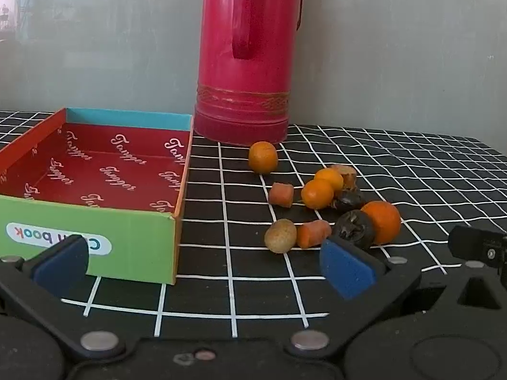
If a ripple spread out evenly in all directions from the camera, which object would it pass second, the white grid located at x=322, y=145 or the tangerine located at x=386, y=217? The white grid
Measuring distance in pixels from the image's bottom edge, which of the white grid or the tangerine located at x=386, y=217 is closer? The tangerine
